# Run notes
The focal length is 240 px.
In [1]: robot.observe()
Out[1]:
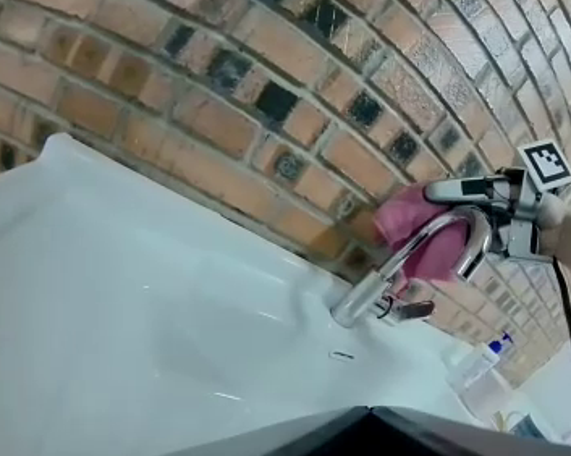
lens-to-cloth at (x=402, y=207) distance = 31.9 cm
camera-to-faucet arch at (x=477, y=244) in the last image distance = 19.0 cm
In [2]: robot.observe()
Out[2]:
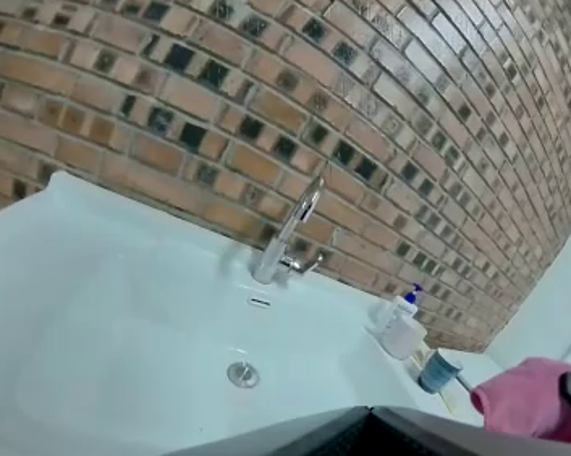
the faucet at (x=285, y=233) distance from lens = 52.4 cm
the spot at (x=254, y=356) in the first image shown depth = 27.6 cm
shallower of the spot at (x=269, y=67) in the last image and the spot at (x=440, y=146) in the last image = the spot at (x=269, y=67) in the last image
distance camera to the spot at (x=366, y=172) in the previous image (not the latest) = 36.1 cm
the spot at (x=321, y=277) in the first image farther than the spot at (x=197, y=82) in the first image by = 9.9 cm
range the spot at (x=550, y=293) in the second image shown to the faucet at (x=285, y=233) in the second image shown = 132.1 cm
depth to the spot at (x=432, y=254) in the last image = 66.8 cm
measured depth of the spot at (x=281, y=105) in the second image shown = 51.4 cm
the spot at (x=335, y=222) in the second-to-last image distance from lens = 39.2 cm
